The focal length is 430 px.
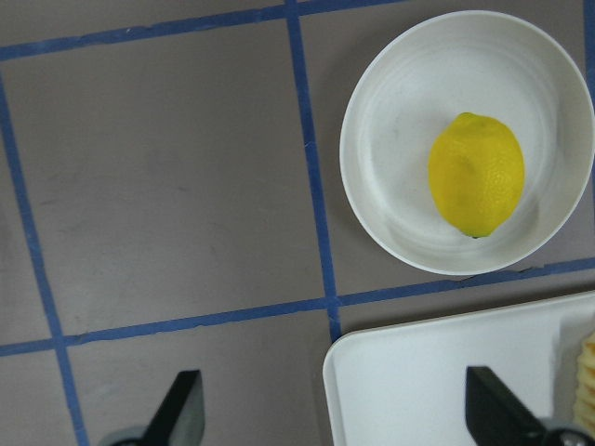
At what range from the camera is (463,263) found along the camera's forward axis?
1.159 ft

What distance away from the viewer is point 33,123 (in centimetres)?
34.3

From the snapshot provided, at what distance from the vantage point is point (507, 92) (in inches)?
13.52

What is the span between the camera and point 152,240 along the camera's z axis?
36.1cm

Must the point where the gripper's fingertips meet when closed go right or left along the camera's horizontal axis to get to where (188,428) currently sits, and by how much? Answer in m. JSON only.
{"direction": "left", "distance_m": 0.045}

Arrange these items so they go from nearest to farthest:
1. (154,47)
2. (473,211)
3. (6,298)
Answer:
(473,211)
(154,47)
(6,298)

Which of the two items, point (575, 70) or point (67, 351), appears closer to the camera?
point (575, 70)

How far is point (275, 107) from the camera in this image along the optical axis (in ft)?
1.13

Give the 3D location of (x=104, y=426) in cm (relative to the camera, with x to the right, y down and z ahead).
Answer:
(-17.5, 18.4, 38.8)

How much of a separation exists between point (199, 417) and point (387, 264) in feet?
0.83

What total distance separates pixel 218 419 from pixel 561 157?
14.50 inches

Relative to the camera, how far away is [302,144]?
35.0cm

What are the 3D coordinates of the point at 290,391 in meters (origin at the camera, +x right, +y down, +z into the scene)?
(-0.008, 0.151, 0.386)

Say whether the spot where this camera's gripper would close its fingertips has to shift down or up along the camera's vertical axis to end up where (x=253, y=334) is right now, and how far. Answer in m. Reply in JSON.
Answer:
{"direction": "down", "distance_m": 0.039}

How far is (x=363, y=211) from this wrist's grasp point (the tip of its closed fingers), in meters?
0.20

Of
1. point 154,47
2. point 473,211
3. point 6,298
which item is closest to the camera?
point 473,211

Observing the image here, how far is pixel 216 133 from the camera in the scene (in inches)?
13.67

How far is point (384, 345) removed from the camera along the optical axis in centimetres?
37.9

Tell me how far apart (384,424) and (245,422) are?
12.5 centimetres

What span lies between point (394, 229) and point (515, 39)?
169mm

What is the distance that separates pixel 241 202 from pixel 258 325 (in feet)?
0.36

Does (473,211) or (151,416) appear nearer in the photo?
(473,211)

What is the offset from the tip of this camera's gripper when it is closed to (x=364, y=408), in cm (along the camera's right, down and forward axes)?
(4.7, 10.9, 22.8)

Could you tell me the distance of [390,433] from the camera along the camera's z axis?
1.290 feet

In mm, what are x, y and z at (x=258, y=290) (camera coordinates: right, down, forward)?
(-35, 58, 370)

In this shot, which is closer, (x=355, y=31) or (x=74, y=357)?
(x=355, y=31)
